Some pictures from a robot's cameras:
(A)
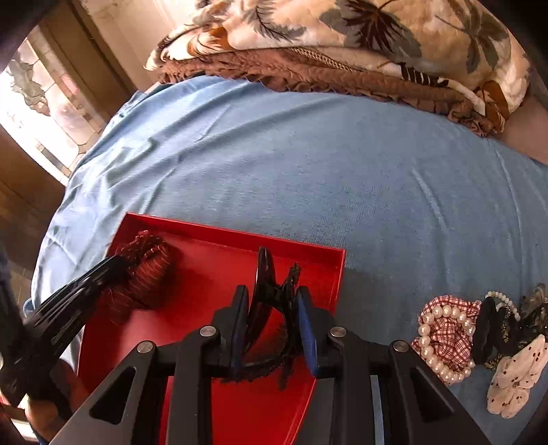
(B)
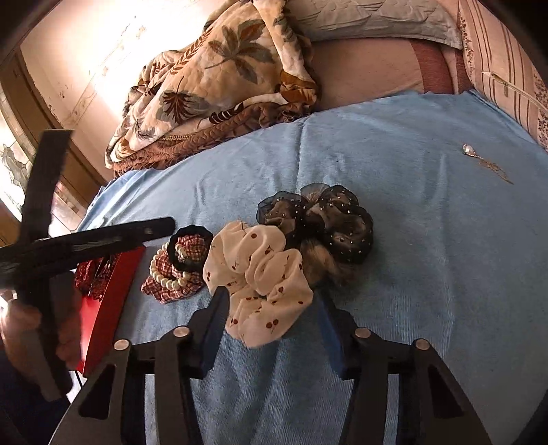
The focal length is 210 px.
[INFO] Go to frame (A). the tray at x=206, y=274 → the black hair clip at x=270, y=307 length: 84 mm
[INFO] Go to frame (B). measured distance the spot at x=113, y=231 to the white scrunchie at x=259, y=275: 101 mm
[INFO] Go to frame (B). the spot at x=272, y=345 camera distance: 144 mm
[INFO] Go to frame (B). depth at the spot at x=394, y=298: 127 mm
